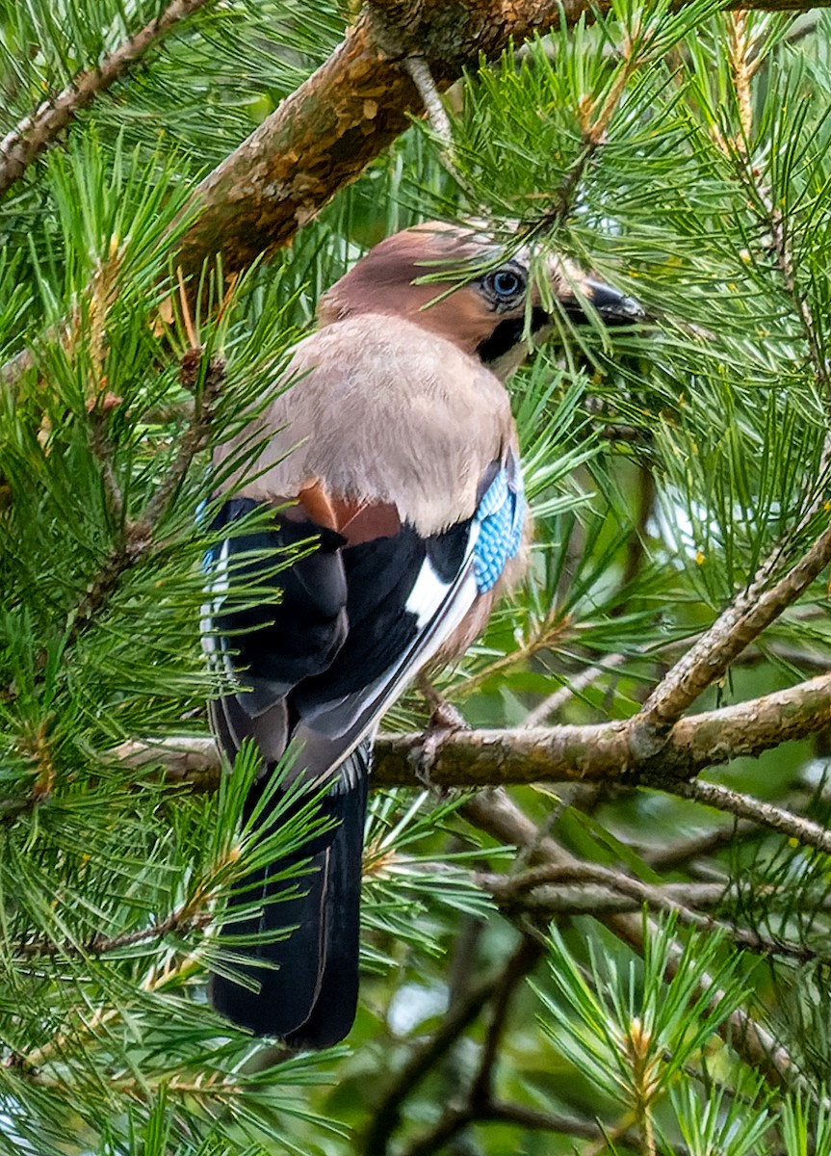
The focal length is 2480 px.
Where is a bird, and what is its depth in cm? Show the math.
Pixel: (370, 568)
Edges: (243, 1025), (451, 227)
Size in pixels = √((451 − 243)² + (1025 − 227)²) = 825 px
Physical size ≈ 28.5 cm
Distance from the camera = focal length × physical size ÷ size in pixels = 2480 × 28.5 ÷ 825 = 85.7 cm
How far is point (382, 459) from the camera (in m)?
0.89
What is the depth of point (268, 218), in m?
0.76
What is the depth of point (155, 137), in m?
0.87
